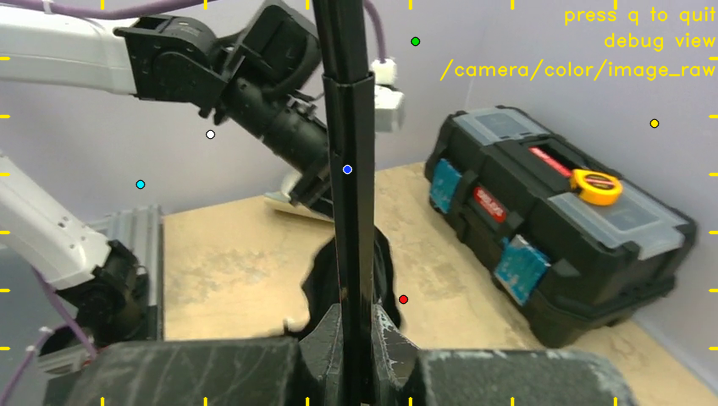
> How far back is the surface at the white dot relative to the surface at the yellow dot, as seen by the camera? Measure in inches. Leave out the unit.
7.5
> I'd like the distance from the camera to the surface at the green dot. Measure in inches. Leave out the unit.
29.8
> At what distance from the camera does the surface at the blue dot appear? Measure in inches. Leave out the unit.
2.9
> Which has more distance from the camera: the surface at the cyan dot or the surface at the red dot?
surface at the cyan dot
